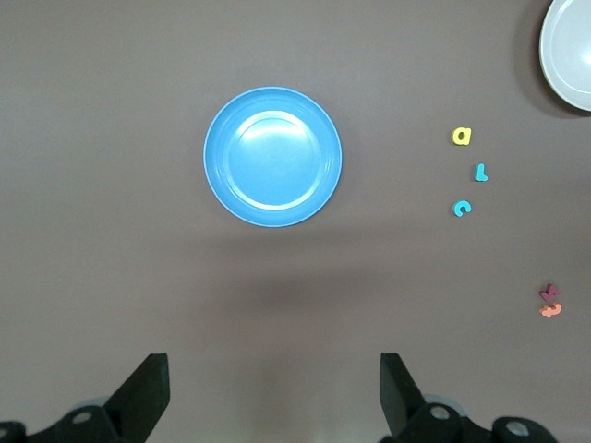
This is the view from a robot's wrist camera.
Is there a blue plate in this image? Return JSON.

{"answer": true}

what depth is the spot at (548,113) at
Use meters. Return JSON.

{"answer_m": 0.523}

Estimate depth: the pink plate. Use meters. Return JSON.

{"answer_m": null}

